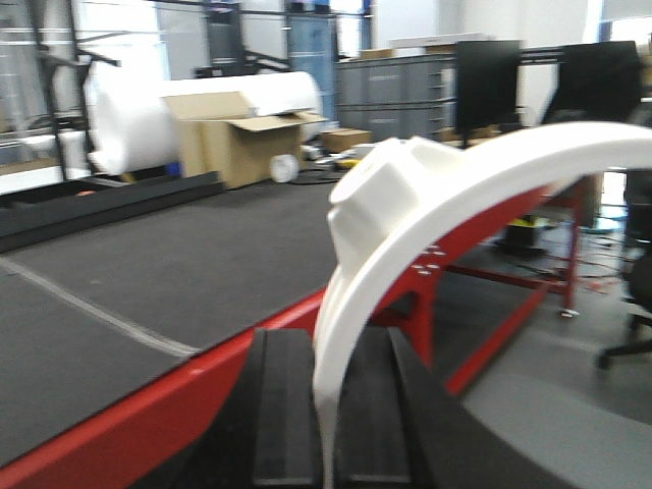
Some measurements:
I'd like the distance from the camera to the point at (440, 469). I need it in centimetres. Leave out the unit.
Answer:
6.8
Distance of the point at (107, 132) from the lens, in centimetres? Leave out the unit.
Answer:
197.1
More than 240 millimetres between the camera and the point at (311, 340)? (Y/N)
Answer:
N.
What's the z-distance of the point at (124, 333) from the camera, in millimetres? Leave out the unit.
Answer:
853
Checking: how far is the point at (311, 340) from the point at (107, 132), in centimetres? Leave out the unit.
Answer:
207.6
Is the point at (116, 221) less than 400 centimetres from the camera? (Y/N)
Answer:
Y.
